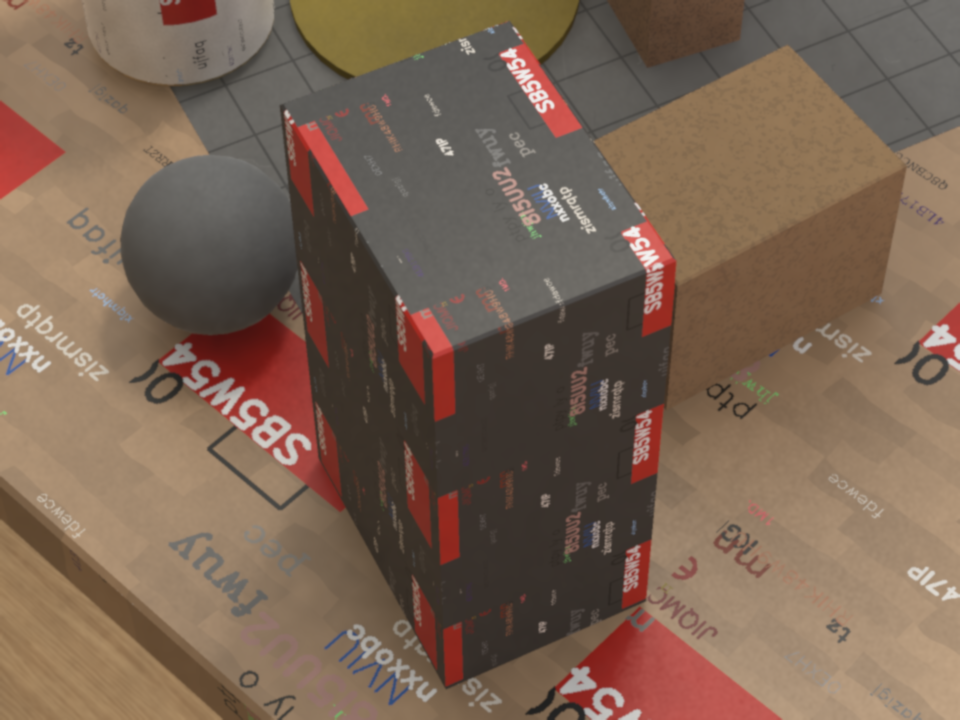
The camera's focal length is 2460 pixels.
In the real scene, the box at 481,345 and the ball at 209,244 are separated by 0.18 m, point to point.
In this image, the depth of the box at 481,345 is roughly 0.59 m.
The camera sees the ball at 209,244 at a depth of 0.75 m.
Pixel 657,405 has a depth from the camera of 0.65 m.
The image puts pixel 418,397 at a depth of 0.61 m.
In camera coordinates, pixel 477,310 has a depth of 0.59 m.
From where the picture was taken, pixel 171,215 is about 0.75 m away.
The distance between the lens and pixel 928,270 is 0.81 m.
